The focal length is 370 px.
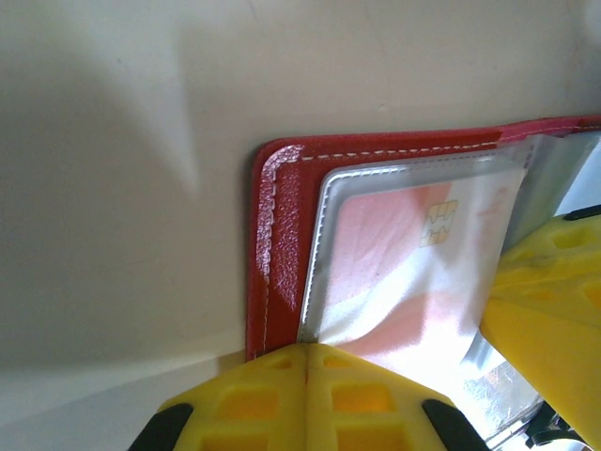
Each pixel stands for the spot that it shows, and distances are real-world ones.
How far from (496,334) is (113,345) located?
10.2 centimetres

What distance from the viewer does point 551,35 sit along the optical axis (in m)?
0.083

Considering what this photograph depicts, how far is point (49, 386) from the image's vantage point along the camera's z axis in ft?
0.209

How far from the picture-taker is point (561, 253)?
102 mm

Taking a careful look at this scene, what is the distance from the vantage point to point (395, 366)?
11.4 cm

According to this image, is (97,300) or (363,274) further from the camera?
(363,274)

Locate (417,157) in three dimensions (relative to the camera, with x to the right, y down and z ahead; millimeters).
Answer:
(24, -14, 76)

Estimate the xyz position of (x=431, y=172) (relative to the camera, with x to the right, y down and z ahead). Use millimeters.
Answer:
(28, -11, 79)

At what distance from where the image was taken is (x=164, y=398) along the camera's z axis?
0.079m

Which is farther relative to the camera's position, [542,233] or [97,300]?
[542,233]

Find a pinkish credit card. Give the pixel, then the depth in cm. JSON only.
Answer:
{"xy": [394, 235], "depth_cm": 8.3}

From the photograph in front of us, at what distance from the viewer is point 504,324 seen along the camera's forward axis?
0.102 m

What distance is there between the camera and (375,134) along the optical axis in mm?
71

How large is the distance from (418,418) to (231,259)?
42mm

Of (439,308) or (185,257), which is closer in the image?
(185,257)

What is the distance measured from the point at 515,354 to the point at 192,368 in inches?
3.36

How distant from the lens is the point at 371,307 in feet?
0.299

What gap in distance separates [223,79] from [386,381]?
0.060 meters
